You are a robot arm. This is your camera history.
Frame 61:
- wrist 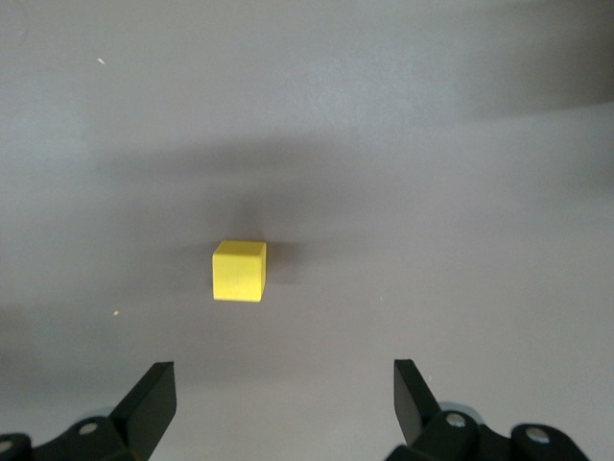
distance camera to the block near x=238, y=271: 37.2 cm
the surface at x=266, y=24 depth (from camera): 35.5 cm
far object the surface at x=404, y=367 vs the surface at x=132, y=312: The surface at x=132, y=312
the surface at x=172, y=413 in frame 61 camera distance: 14.5 cm
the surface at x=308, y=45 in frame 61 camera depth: 36.0 cm
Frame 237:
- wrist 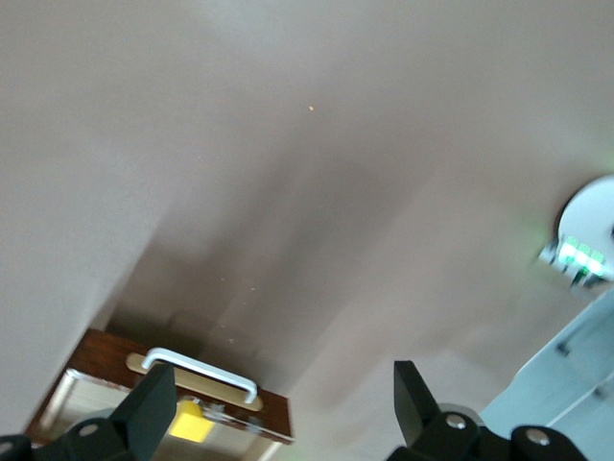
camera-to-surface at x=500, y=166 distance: 59.4 cm
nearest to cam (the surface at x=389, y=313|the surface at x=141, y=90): The surface at x=141, y=90
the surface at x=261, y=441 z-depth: 59.9 cm
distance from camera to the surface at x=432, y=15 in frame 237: 48.4 cm
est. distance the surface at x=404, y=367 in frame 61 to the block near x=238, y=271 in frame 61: 25.5 cm
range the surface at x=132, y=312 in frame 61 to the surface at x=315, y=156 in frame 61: 28.3 cm
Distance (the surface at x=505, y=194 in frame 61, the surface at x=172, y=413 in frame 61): 38.3 cm
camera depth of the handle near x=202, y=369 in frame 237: 52.0 cm
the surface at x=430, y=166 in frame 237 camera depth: 58.2 cm
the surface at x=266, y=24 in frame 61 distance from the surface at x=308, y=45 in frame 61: 4.5 cm
